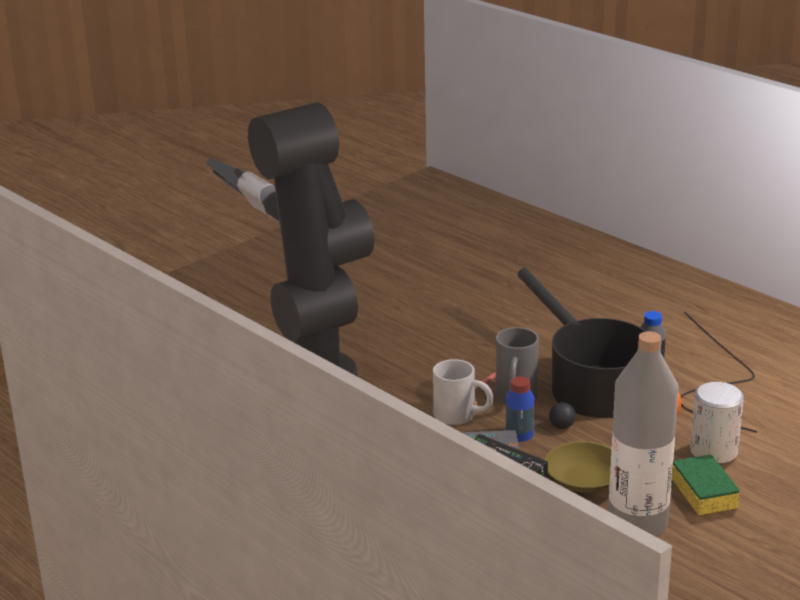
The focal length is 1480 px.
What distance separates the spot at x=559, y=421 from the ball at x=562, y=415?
1 centimetre or so.
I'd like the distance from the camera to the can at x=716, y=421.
It's about 226 centimetres away.
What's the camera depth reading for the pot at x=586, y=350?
The depth is 255 centimetres.
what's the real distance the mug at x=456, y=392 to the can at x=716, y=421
About 41 centimetres.
